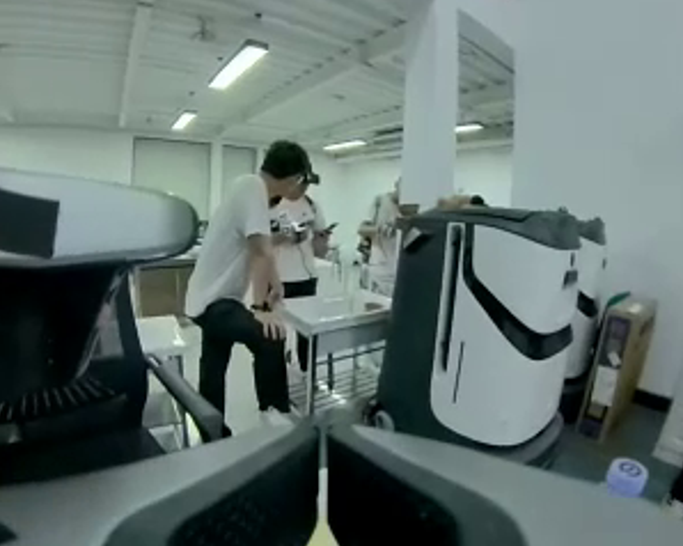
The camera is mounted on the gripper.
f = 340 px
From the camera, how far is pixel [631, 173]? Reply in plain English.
1.63 m from the camera.
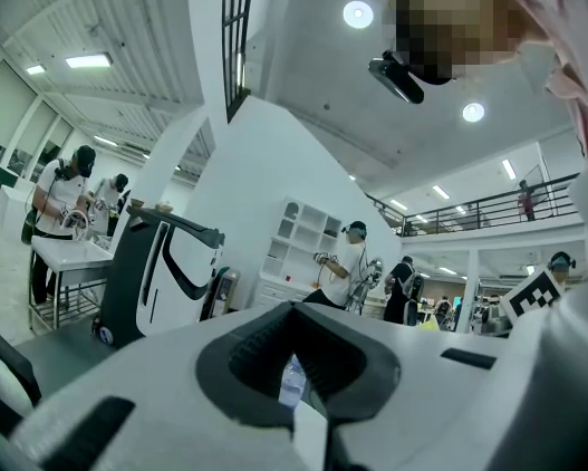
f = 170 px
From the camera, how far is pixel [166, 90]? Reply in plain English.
1.44 m from the camera.
